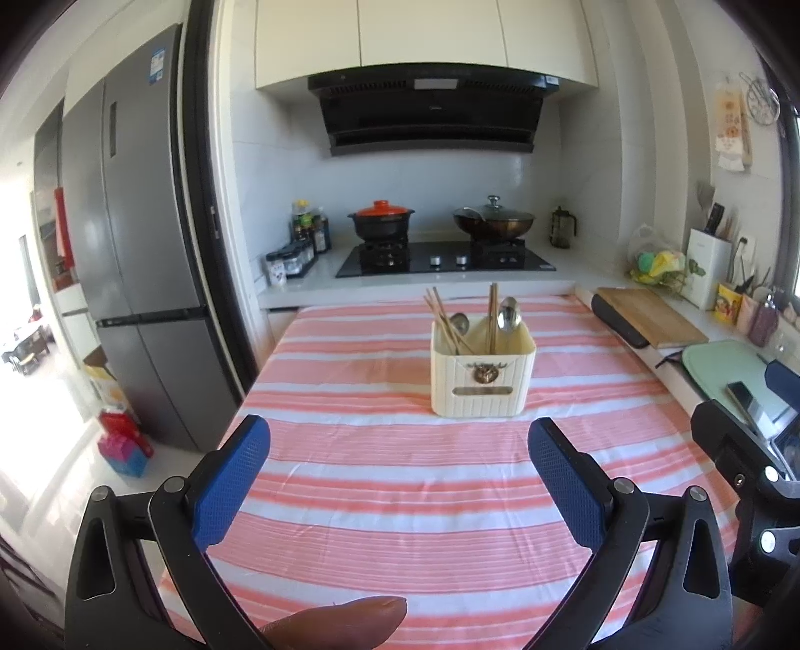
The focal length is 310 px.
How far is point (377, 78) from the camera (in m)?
0.765
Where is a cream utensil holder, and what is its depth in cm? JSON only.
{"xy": [481, 384], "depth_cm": 45.3}
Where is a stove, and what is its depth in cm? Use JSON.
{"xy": [376, 258], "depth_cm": 109.0}
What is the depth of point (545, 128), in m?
1.099
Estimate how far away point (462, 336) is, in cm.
54.2
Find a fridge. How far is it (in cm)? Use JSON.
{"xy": [148, 251], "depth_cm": 77.9}
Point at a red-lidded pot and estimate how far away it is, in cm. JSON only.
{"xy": [379, 222], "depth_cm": 103.4}
